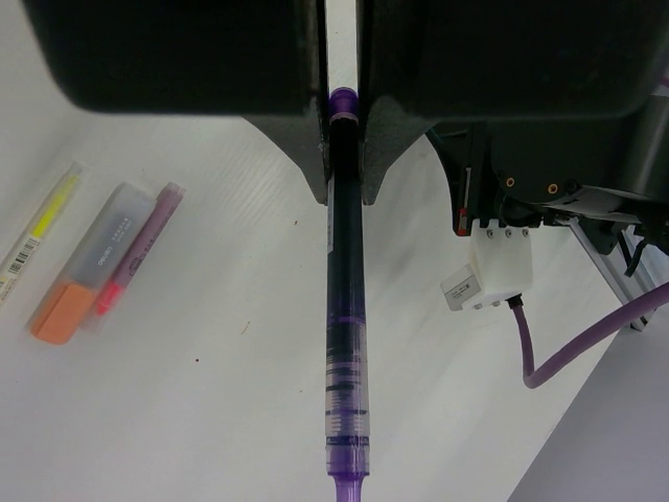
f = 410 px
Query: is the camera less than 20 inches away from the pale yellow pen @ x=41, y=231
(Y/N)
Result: Y.
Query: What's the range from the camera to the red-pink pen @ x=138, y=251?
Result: Approx. 11.1 inches.
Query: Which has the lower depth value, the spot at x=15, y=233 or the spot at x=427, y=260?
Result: The spot at x=15, y=233.
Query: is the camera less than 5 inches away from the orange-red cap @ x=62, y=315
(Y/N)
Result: N.
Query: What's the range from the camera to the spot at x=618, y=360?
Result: Approx. 26.0 inches.
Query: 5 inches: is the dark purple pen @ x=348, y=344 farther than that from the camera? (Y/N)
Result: N.
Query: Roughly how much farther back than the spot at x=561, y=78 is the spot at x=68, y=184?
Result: Approx. 8.9 inches.
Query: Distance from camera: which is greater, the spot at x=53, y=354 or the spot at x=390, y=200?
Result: The spot at x=390, y=200.
